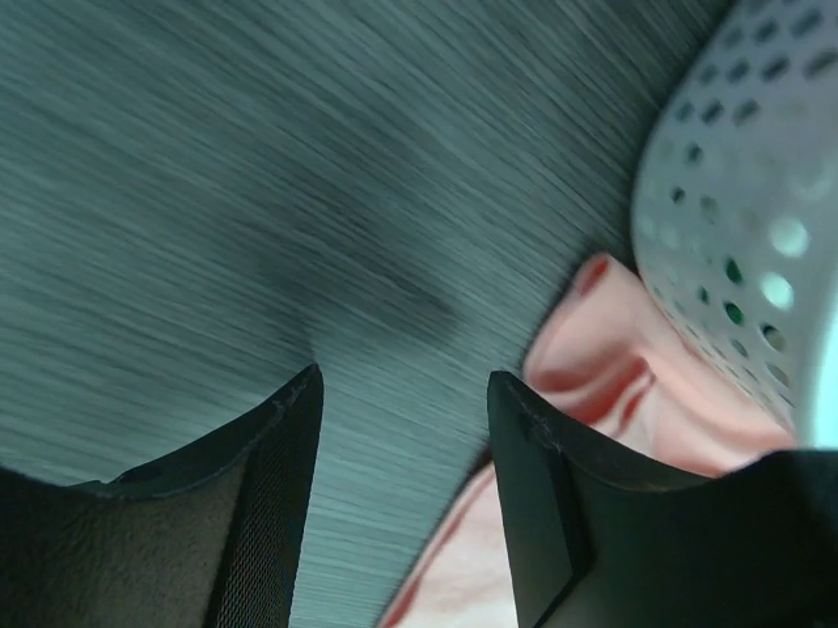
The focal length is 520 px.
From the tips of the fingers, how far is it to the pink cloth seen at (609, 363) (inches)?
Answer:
approximately 3.1 in
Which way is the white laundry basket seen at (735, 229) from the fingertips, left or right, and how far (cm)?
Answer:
right 7.6 cm
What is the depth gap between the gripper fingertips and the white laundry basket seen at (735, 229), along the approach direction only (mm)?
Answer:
approximately 8 mm
